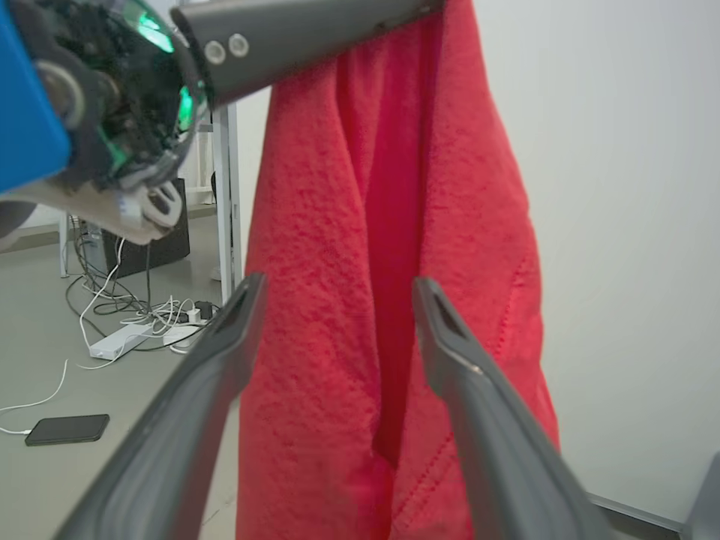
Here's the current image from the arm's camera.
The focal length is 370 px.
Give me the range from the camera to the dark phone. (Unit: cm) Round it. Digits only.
82

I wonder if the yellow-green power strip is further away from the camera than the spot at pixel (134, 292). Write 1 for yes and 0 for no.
No yellow-green power strip visible.

